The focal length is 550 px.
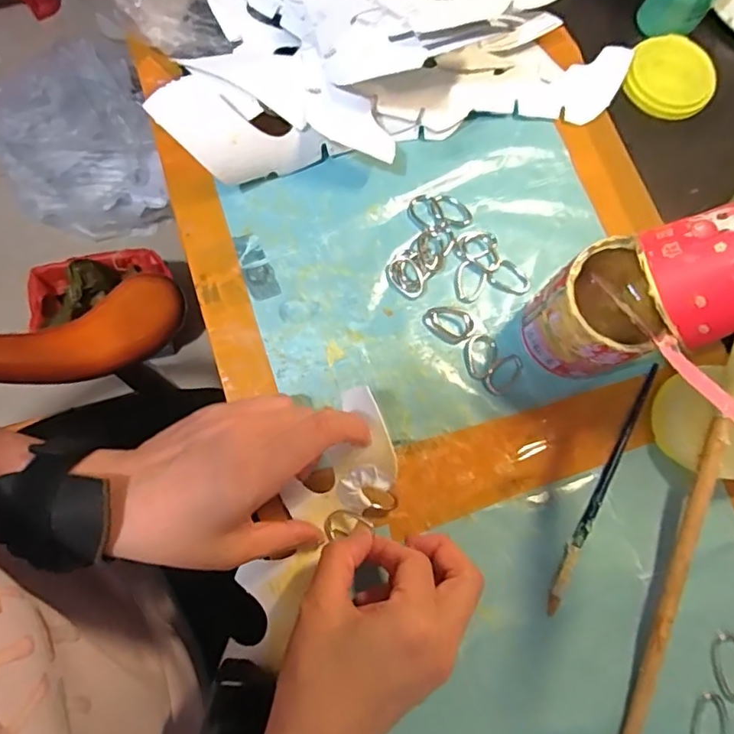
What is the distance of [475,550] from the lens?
341 millimetres

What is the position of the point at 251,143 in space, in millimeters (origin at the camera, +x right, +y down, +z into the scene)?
(-74, -142, 347)

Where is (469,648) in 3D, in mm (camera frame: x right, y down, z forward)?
(58, 162, 323)

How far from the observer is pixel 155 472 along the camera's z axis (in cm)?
27.0

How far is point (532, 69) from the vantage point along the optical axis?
1.323ft

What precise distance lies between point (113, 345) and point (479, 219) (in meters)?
0.30

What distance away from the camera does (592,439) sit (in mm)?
359

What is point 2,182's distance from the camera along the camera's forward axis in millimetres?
1094

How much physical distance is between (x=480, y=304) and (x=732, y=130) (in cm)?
22.8

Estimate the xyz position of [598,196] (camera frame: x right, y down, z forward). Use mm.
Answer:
(161, -120, 408)

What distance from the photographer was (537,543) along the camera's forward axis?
13.48 inches

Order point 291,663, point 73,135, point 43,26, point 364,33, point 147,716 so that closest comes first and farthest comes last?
point 291,663 < point 147,716 < point 364,33 < point 73,135 < point 43,26

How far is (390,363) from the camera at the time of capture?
35.7 cm

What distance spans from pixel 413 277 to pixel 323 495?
0.507ft

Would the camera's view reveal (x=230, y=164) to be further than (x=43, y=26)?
No

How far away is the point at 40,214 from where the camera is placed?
1.09 meters

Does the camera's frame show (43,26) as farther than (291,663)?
Yes

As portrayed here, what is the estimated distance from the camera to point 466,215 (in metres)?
0.38

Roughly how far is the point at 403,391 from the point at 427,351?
30 millimetres

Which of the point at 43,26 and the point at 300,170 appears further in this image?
the point at 43,26

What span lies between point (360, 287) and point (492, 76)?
0.17m

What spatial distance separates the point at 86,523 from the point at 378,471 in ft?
0.52

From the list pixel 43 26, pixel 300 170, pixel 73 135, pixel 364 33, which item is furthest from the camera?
pixel 43 26
